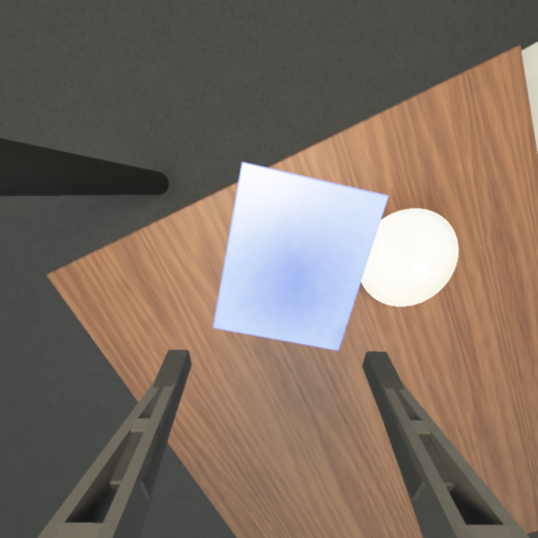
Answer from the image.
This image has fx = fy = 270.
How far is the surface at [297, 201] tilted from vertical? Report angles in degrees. 90 deg
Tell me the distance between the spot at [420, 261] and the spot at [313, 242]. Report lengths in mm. 334 mm
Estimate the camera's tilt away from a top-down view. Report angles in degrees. 16 deg
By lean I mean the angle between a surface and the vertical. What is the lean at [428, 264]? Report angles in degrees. 58 deg
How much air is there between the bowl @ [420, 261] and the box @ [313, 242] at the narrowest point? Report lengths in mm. 83 mm
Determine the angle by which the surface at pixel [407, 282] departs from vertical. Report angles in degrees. 59 deg
